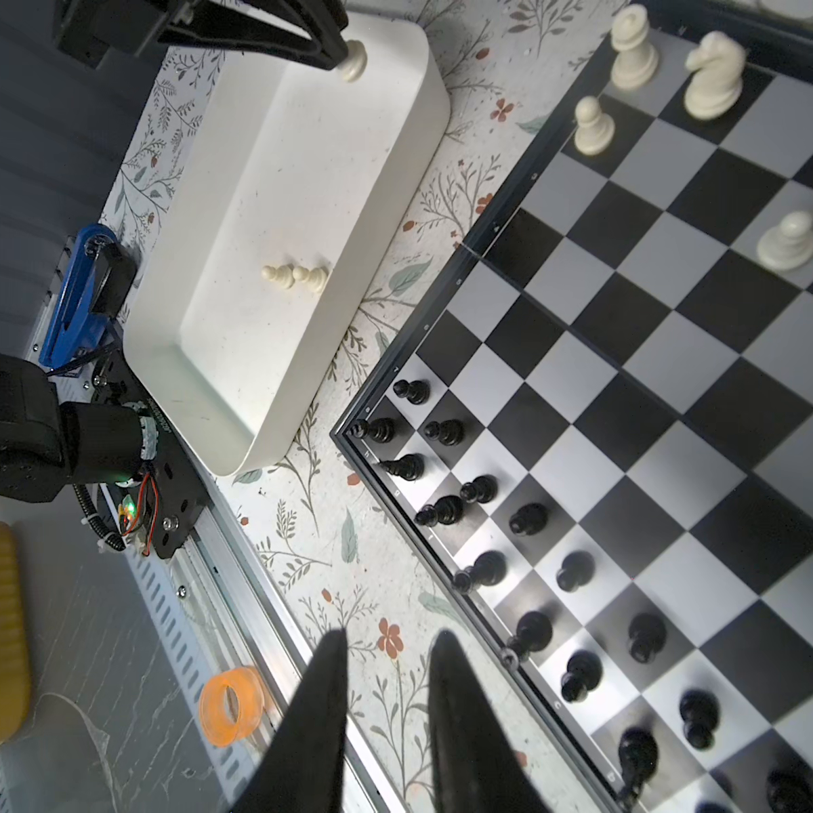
The board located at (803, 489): nearer than 30 cm to the end effector's fingertips?
Yep.

Measure the sideways offset of the black chessmen located at (699, 709) from the jaws. Measure in cm.
10.9 right

What's the forward offset of the white tray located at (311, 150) from the fingertips along the tool axis, in cm?
30.5

What's the forward offset of the black chessmen located at (699, 709) from the fingertips along the tool axis, in cm?
3.3

In this camera frame, is the white tray above or below where the gripper is pointing, i.e. should it move up or down?
up

what's the side-to-side gap from the fingers to the white tray
Measure in cm.
5.2 left

